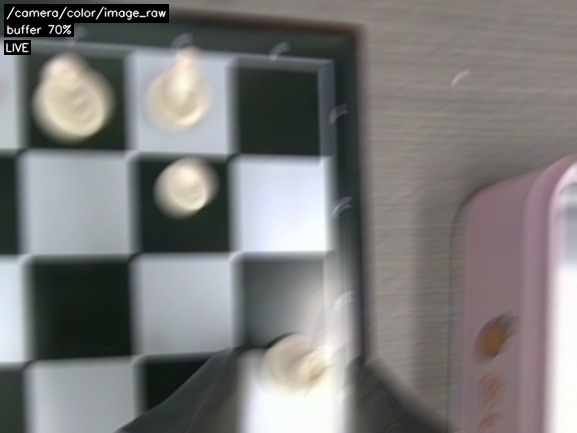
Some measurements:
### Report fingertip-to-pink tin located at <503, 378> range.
roughly 8.7 cm

